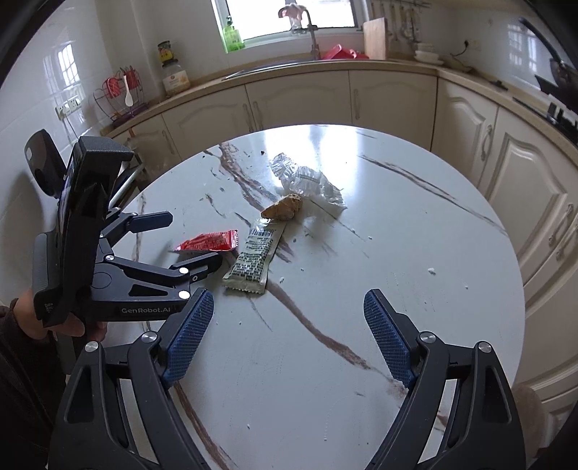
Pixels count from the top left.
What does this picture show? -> It shows a white table with a few wrappers and a small brown item on it, in a kitchen with black gripper parts in the foreground.
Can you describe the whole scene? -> A glossy, rounded table with brown vein-like streaks stands in a kitchen, holding several wrappers and a small brown lump. Behind it are cream cabinets, a long counter and a window above the sink area. Black gripper fingers reach in from the bottom, and a hand is holding another black device at the left.
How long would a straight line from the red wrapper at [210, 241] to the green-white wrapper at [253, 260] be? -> 1.9 inches
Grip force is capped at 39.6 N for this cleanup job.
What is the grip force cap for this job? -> 39.6 N
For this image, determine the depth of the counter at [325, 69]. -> 26.9 inches
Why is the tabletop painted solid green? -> The tabletop is actually white with brown streaks.
